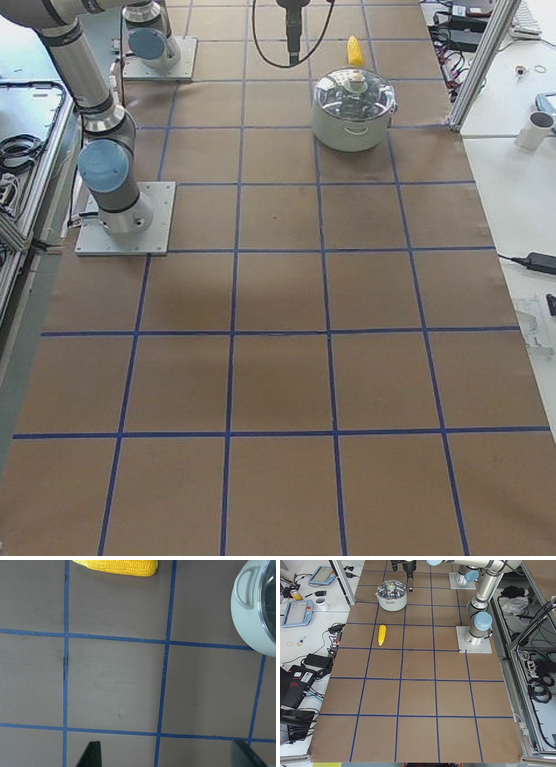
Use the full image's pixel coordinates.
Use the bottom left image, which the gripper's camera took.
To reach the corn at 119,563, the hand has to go left.
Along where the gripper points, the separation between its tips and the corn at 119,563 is 30.6 centimeters.
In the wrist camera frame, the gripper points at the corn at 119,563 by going up.
